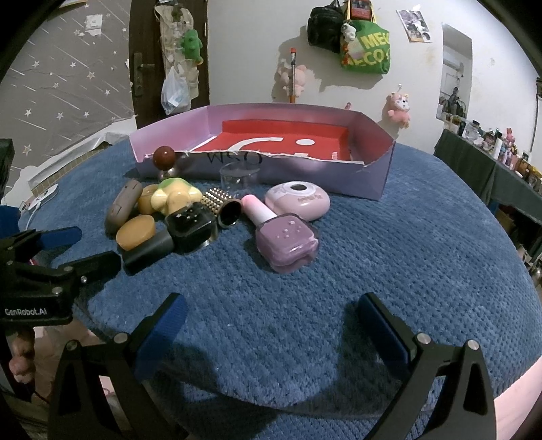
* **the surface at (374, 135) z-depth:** 22 centimetres
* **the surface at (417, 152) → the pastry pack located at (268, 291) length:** not in the image
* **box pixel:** (373, 179)
